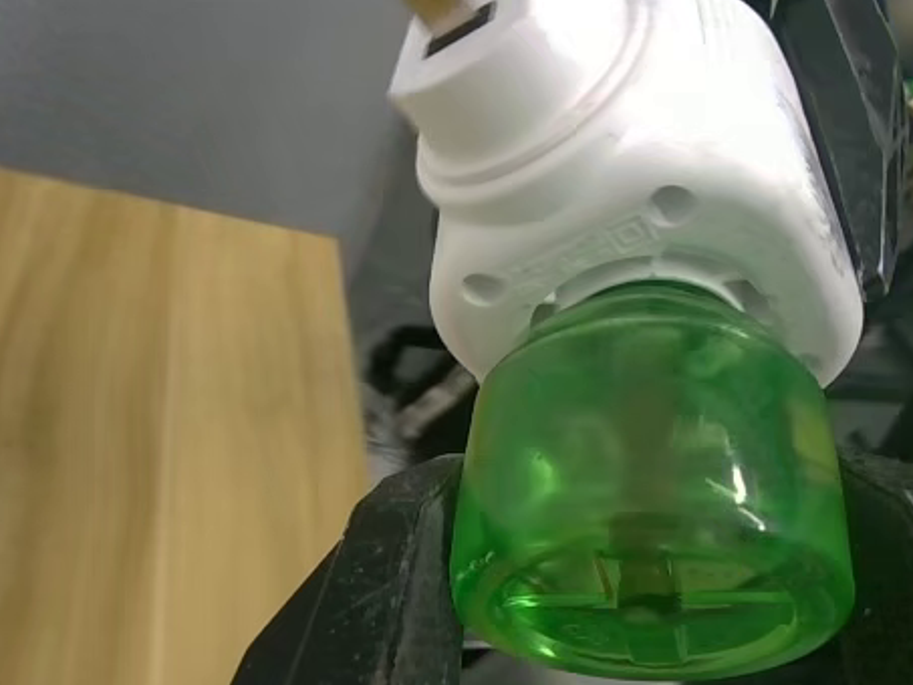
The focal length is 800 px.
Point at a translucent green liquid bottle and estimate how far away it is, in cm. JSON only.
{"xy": [645, 504], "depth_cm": 7.1}
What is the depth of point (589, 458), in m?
0.075
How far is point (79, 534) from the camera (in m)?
0.332
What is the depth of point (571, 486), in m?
0.074
